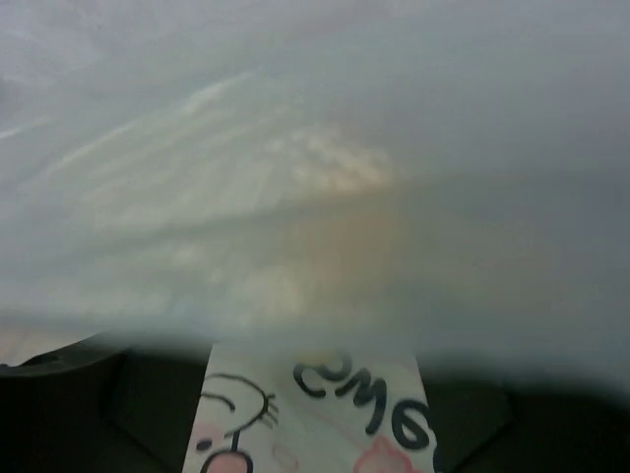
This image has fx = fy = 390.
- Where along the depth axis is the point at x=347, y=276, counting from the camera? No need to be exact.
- The depth is 0.23 m.
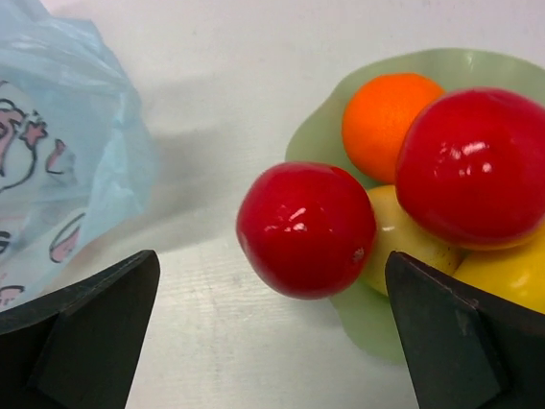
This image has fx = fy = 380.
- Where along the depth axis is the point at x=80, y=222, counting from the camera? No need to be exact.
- The depth is 0.34 m.
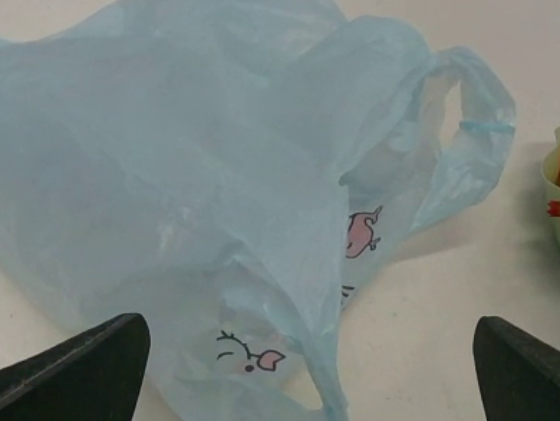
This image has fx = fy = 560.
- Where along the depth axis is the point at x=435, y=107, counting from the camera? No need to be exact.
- The depth is 0.47 m.
